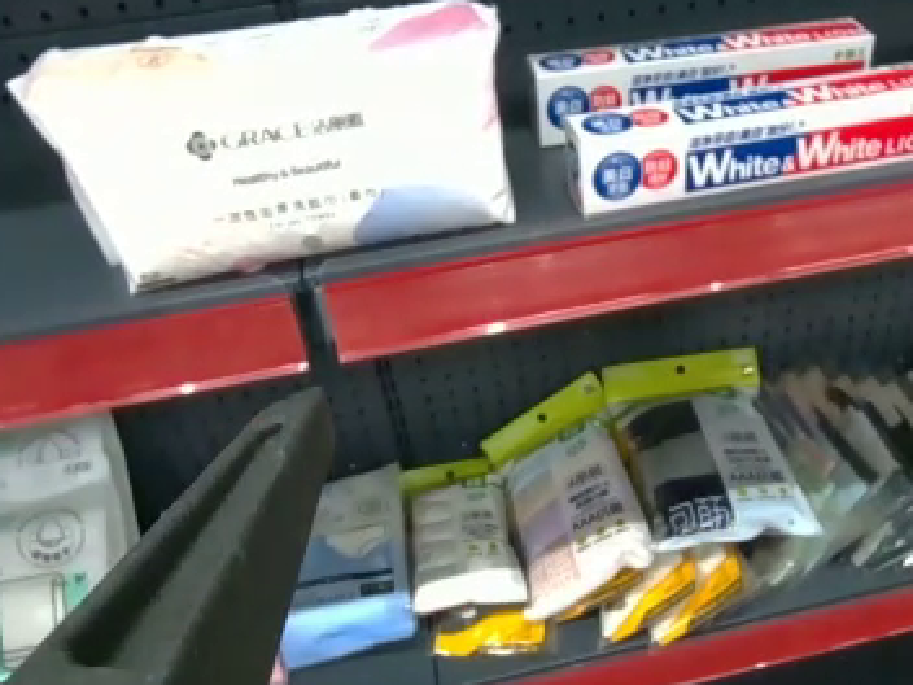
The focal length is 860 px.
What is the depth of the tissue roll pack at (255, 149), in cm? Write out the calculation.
Real span ~ 19.9 cm
Edge pixels: (69, 173), (499, 118)
Span in pixels = sqrt((499 - 69)**2 + (173 - 118)**2) = 434 px
Depth = focal length * real span / span in pixels = 860 * 19.9 / 434 = 39.4 cm
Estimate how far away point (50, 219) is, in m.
0.514
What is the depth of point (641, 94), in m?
0.525
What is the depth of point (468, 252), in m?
0.447
